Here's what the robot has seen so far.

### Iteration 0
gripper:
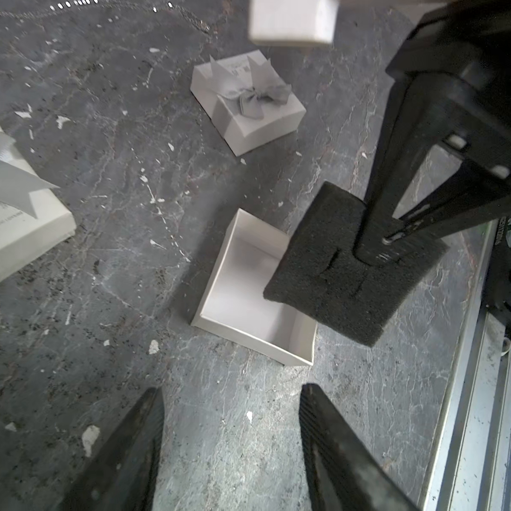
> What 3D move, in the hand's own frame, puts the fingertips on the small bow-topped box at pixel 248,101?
14 millimetres right; 79 millimetres up; 198 millimetres forward
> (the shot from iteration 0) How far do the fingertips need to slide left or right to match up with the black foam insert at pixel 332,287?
53 millimetres right

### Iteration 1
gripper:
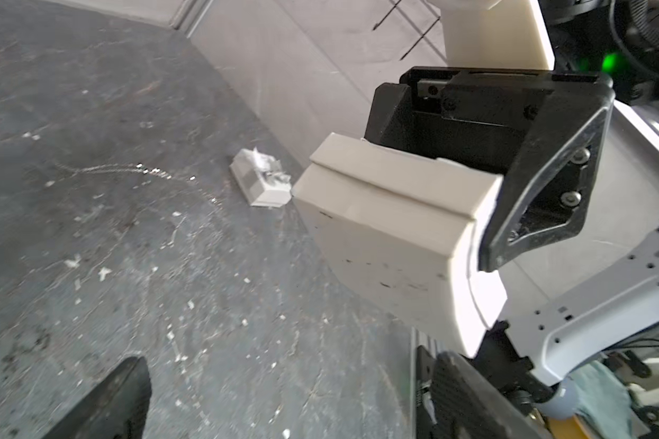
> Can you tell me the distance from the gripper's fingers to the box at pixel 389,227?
54 millimetres

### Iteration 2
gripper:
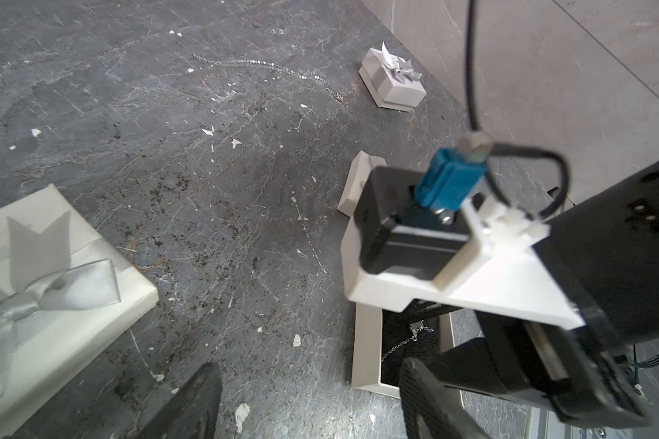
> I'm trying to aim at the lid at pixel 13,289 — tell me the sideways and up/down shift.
123 millimetres left; 17 millimetres up
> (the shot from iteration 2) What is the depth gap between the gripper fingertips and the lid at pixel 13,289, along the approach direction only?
25 millimetres
